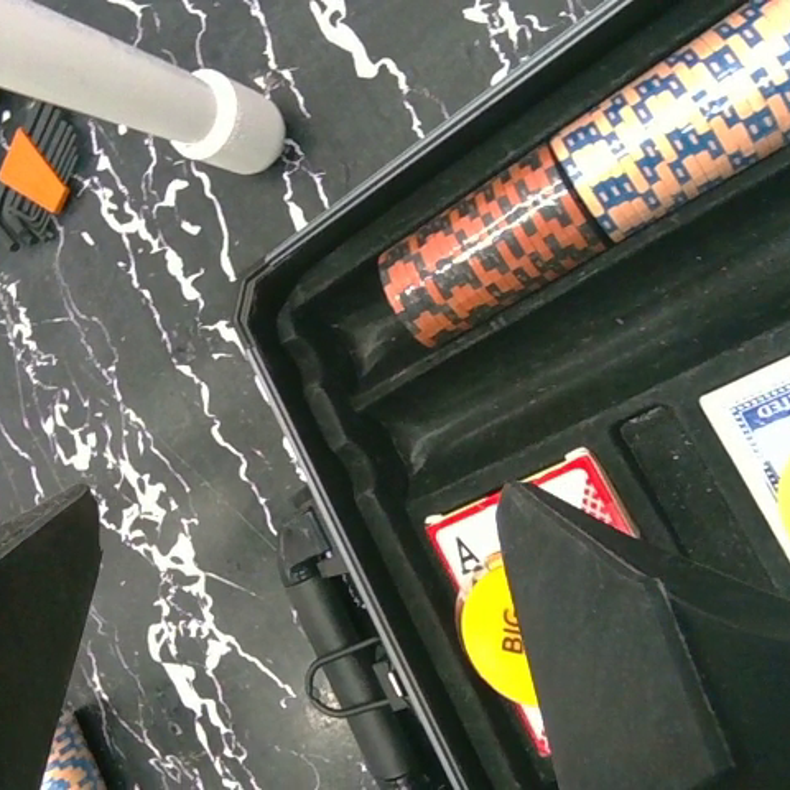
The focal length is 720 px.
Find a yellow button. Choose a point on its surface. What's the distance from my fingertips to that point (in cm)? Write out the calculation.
Where the fingertips would meet: at (299, 493), depth ~ 14.9 cm
Yellow button: at (489, 629), depth ~ 24.1 cm
Ahead = object depth - fingertip depth = 24.1 - 14.9 = 9.2 cm
Right of the fingertips ~ 6.3 cm
Down from the fingertips ~ 5.8 cm
Straight-line distance = sqrt(ahead**2 + right**2 + down**2) = sqrt(9.2**2 + 6.3**2 + 5.8**2) = 12.6 cm
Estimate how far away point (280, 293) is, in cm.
27.3
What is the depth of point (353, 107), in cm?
29.5
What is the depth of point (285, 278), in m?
0.269
